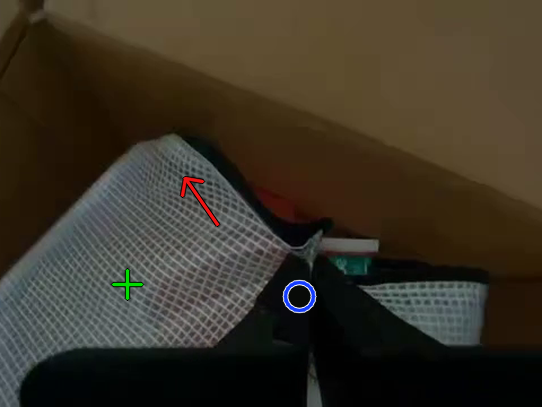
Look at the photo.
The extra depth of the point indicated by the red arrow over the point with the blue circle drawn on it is 6 centimetres.
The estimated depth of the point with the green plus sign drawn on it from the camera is 13 centimetres.
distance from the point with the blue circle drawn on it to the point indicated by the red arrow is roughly 8 centimetres
